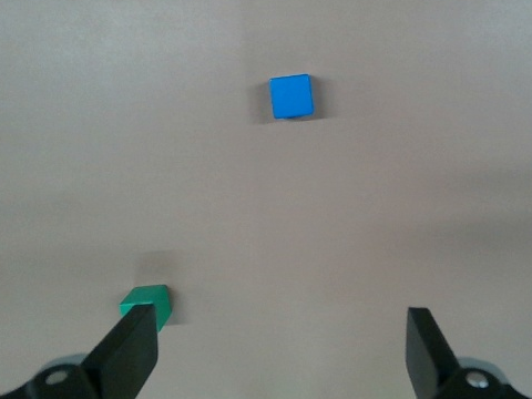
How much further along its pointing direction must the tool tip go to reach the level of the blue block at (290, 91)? Around 37.2 centimetres
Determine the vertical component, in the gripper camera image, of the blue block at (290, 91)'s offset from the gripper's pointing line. 10.4 centimetres up
